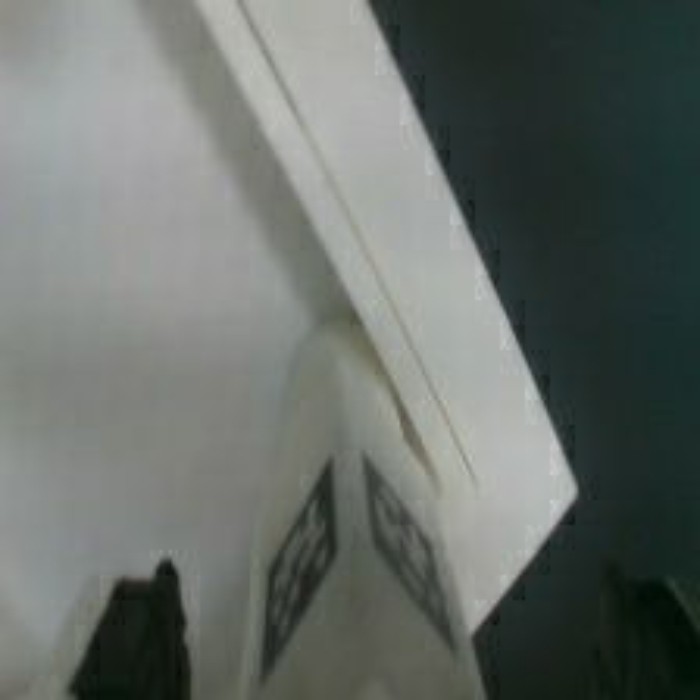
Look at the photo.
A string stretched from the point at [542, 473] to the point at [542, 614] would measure 5.9 cm.
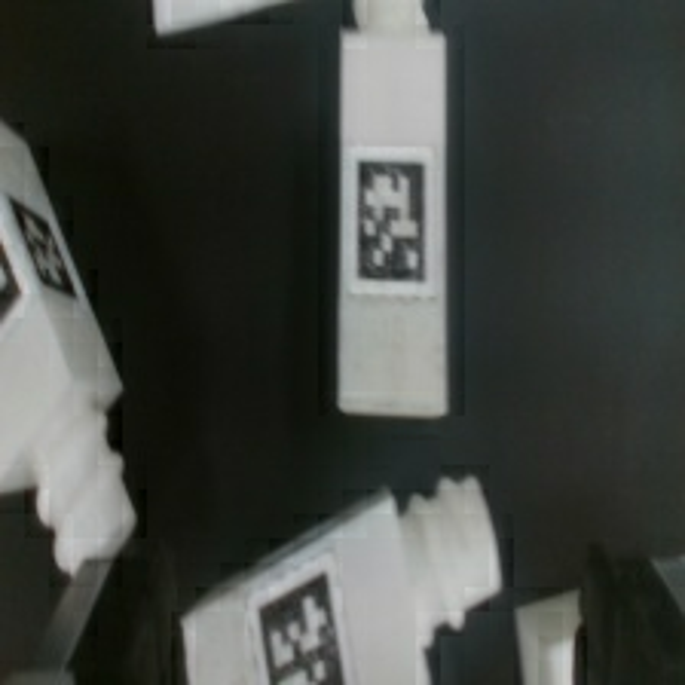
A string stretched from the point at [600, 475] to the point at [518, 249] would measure 5.0 cm.
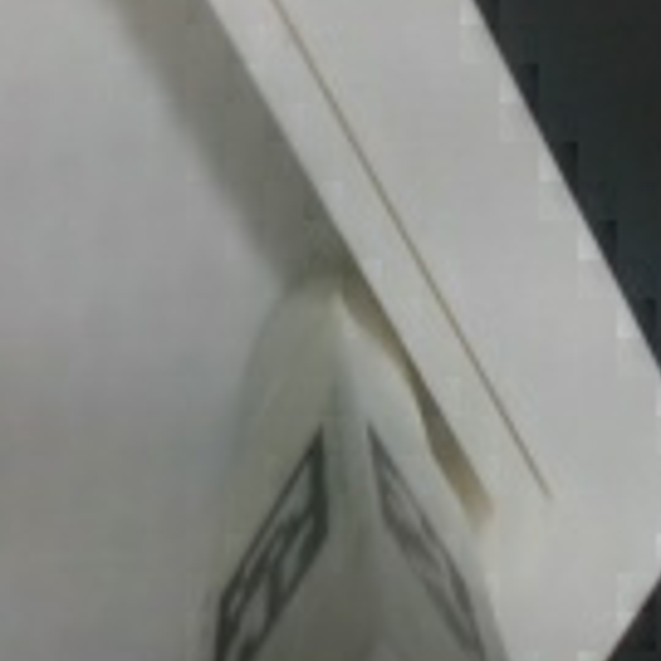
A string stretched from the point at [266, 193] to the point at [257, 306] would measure 1.2 cm.
